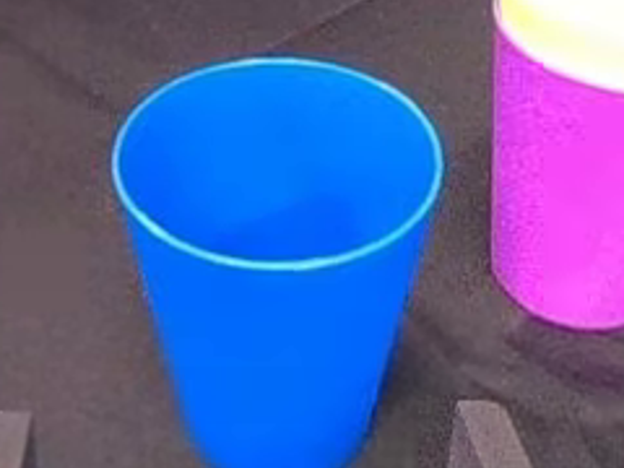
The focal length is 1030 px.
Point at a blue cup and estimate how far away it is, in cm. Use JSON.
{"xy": [276, 180], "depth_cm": 23.8}
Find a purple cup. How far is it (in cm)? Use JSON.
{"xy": [604, 175], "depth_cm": 22.4}
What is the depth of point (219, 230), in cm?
24.2
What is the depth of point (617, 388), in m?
0.248
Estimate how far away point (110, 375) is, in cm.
25.9
